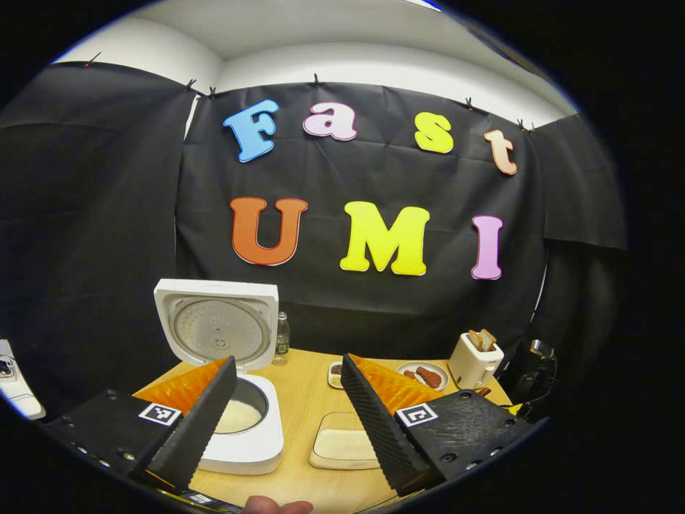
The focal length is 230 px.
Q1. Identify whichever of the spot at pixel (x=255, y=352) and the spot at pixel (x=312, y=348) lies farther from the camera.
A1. The spot at pixel (x=312, y=348).

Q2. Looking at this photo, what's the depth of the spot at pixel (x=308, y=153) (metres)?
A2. Approx. 0.797 metres.

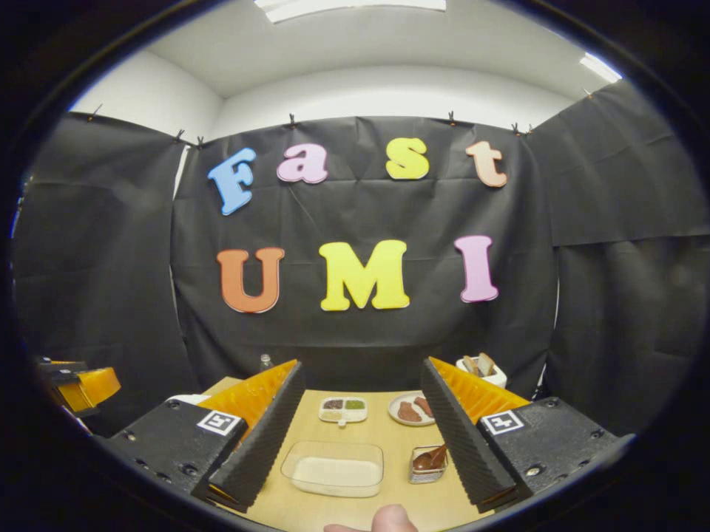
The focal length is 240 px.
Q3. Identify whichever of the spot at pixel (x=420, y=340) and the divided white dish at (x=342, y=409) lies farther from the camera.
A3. The spot at pixel (x=420, y=340).

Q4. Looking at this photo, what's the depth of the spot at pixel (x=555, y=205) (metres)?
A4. Approx. 0.832 metres.

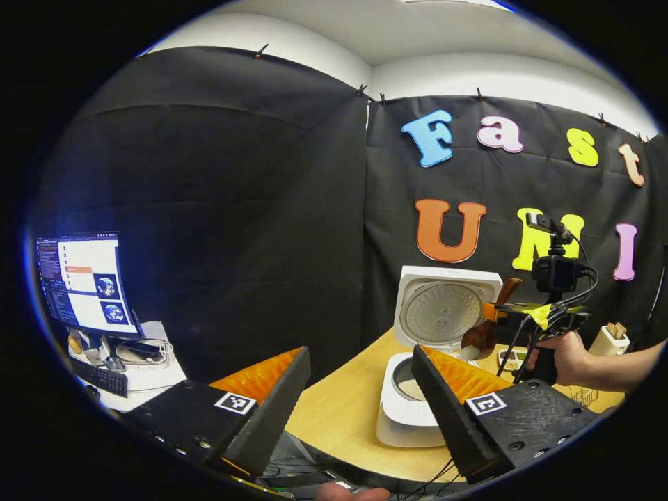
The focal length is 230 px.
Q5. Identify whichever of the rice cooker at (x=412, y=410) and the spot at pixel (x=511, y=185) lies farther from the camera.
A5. The spot at pixel (x=511, y=185).

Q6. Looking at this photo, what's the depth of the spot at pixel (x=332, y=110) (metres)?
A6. Approx. 0.801 metres.

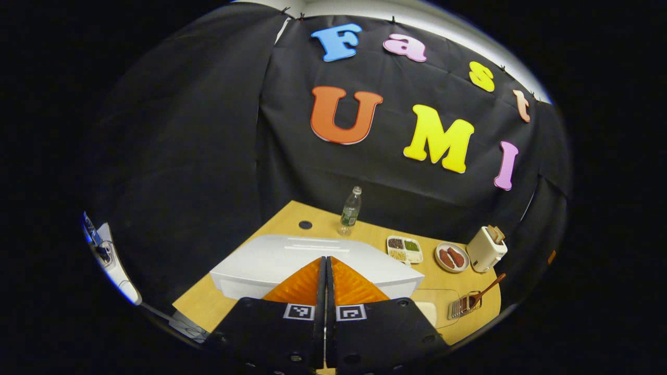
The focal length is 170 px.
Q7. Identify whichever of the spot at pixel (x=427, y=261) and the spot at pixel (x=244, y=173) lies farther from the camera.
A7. The spot at pixel (x=244, y=173).

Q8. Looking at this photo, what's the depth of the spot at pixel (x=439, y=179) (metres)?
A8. Approx. 0.642 metres.

